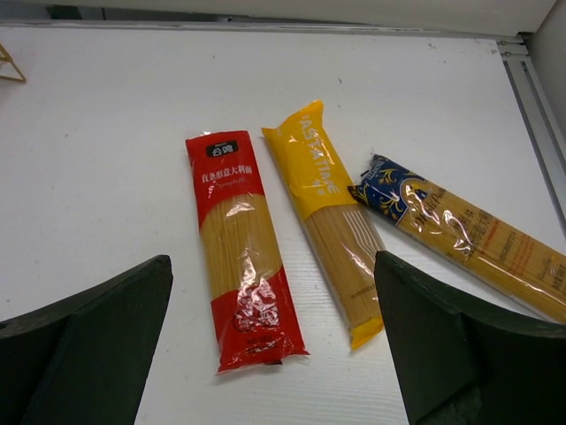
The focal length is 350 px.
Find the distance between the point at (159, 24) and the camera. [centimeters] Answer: 61.5 cm
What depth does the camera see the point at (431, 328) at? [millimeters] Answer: 91 mm
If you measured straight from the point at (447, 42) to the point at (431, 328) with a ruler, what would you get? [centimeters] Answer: 63.2 cm
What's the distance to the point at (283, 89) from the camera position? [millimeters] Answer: 532 mm
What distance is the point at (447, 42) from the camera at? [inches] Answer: 23.0 in
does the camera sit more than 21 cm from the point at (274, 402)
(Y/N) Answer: Y
